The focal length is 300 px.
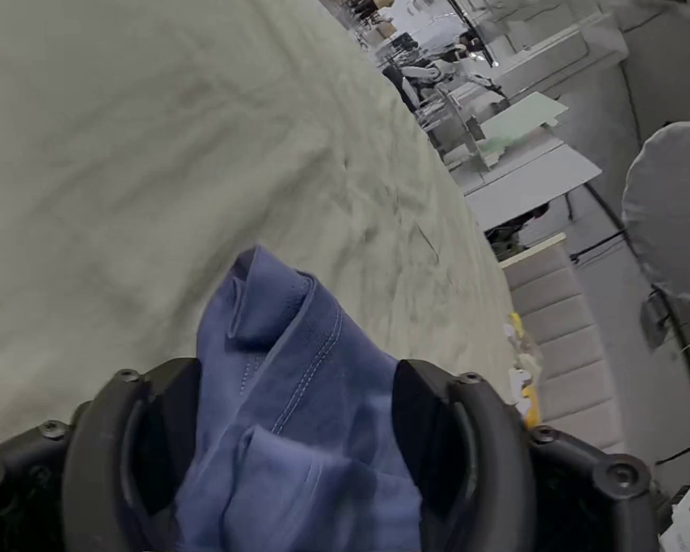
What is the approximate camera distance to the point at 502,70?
428.6cm

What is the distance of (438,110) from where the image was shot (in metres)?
3.989

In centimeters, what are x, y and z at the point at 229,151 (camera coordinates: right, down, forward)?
(-6.6, -7.1, 15.4)

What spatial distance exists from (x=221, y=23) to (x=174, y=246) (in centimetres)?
23.0

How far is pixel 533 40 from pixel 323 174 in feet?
25.161

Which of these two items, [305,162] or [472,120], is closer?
[305,162]

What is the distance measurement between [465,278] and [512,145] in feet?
13.550

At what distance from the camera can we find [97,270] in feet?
0.271

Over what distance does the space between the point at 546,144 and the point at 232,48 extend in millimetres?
4228

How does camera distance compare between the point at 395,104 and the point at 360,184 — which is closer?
the point at 360,184

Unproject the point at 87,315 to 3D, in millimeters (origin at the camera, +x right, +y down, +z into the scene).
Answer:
(-86, 17, 76)

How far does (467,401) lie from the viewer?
2.99 inches

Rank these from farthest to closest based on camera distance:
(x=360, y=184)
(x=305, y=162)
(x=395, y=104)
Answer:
(x=395, y=104) > (x=360, y=184) > (x=305, y=162)

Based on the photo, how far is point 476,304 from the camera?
1.884ft

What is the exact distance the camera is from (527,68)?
13.405ft

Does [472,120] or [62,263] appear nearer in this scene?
[62,263]

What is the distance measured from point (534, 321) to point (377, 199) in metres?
1.180

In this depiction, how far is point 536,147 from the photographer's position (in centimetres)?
320.0

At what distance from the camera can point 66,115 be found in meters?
0.077

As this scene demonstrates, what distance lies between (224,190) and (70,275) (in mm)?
89

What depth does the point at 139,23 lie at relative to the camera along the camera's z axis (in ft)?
0.378

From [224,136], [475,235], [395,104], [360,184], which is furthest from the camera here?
[475,235]

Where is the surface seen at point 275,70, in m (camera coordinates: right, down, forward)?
(-0.061, -0.192, 0.231)
